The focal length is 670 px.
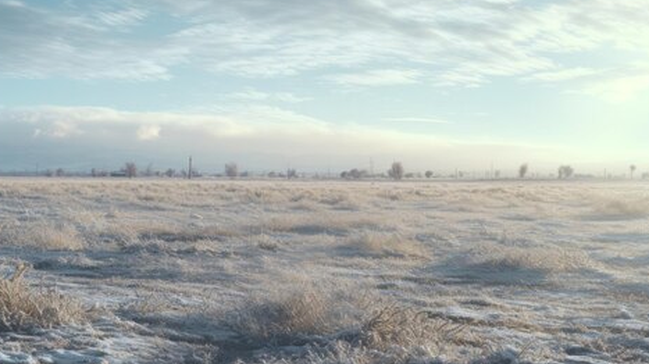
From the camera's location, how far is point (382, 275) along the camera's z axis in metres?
13.6

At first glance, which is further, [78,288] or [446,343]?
[78,288]

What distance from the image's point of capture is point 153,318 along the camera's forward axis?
8.41 meters

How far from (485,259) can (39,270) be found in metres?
9.46

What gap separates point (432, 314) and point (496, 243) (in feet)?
35.4

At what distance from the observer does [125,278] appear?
12.3 metres

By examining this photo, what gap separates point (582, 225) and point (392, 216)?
7.56 meters

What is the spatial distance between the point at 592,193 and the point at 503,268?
5135 centimetres

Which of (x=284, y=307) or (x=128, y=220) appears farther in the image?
(x=128, y=220)

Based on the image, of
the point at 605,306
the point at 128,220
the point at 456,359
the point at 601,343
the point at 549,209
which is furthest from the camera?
the point at 549,209

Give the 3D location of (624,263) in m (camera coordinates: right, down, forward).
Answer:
(7.13, 1.94, 16.19)

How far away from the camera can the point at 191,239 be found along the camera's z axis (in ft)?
61.4

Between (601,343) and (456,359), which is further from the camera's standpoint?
(601,343)

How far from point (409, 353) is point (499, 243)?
546 inches

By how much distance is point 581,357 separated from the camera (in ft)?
23.2

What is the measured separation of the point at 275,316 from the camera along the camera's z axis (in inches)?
321

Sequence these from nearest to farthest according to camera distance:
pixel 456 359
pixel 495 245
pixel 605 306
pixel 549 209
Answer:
pixel 456 359
pixel 605 306
pixel 495 245
pixel 549 209

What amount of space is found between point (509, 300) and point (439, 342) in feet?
14.0

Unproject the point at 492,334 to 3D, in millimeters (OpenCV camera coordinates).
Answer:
(2004, 1817, 8067)

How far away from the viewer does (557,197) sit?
5290cm

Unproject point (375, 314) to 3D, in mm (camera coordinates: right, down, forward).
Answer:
(566, 1465, 7422)

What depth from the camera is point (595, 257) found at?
17.1 metres

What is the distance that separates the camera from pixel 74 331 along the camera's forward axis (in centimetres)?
737
